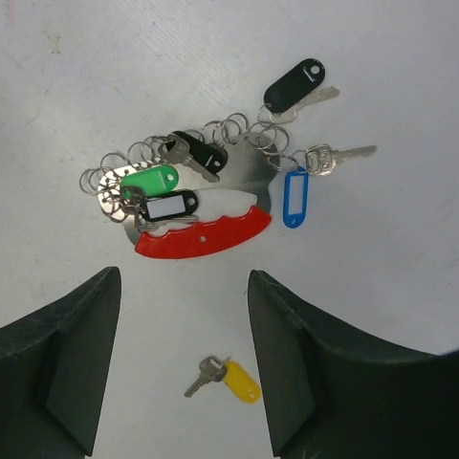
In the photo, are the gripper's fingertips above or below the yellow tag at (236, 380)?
The gripper's fingertips appear above the yellow tag at (236, 380) in the photo.
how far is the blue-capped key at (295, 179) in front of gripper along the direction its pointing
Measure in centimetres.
Approximately 13.9 cm.
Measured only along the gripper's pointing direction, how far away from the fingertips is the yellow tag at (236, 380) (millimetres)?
35 mm.
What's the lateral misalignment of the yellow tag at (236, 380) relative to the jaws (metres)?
Close to 0.045 m right.
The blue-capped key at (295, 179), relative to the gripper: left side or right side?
Hmm, right.
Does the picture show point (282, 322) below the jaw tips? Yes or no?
Yes.
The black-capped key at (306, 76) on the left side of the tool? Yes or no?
No.
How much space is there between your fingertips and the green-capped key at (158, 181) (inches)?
It measures 6.5 in.
